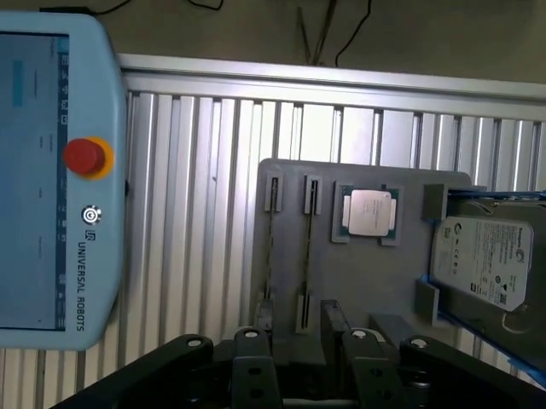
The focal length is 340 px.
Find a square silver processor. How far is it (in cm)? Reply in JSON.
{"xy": [370, 204], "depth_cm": 31.1}
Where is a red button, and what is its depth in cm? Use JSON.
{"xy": [82, 155], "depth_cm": 26.9}
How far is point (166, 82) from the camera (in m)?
0.328
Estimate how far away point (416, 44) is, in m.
1.148
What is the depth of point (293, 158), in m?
0.334
